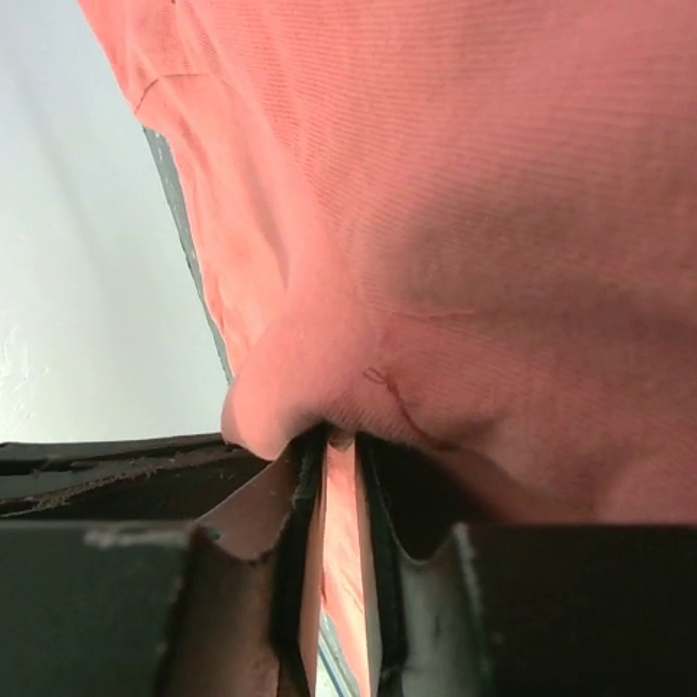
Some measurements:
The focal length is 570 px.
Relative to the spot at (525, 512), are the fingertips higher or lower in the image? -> The fingertips are higher in the image.
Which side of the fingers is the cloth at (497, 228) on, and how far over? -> It comes to 2.0 cm right.
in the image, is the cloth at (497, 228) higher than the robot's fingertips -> Yes.
